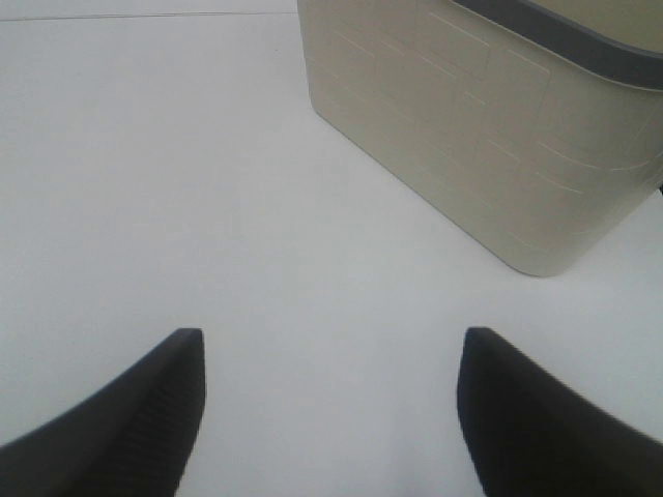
Prompt: Point to a beige basket, then give the depth in metres.
Response: (487,135), 0.355 m

Prompt: The point at (340,347) — depth?
Response: 0.382 m

